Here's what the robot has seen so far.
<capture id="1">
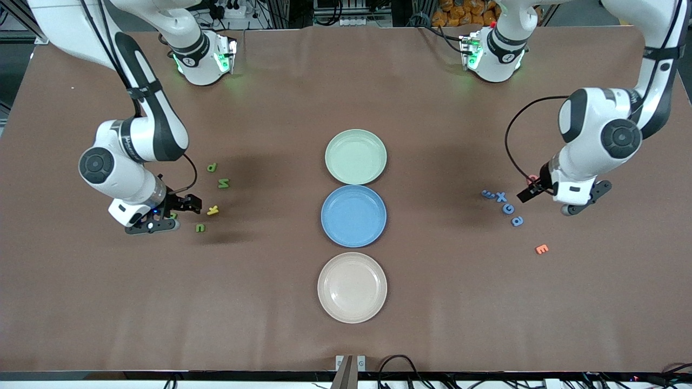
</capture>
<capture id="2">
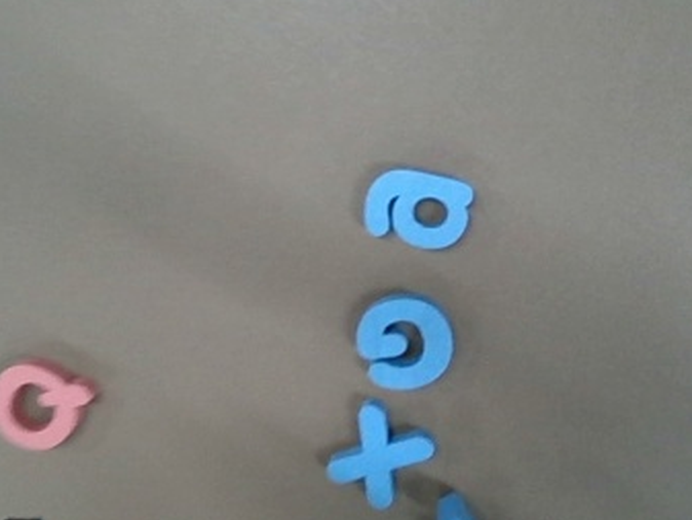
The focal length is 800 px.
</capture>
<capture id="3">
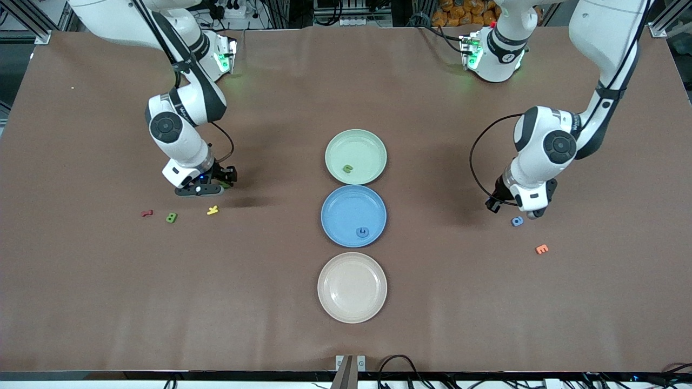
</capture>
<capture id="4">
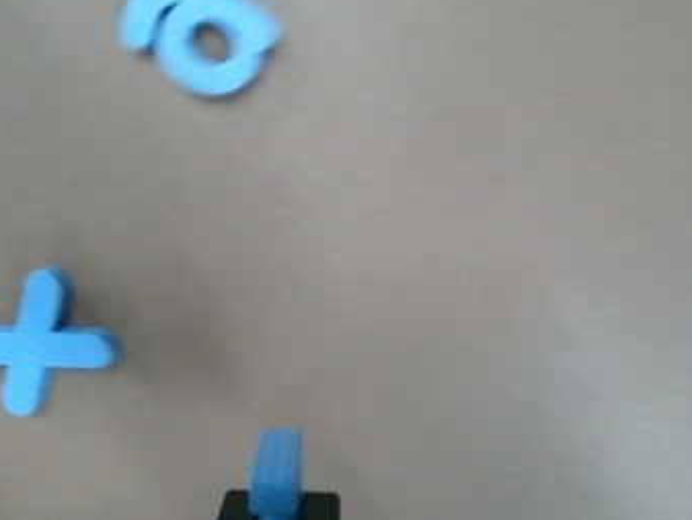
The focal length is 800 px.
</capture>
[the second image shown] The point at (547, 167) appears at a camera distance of 0.260 m.
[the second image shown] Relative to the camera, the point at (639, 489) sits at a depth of 0.277 m.
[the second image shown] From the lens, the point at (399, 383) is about 0.271 m away.
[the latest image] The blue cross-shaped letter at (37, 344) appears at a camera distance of 0.197 m.
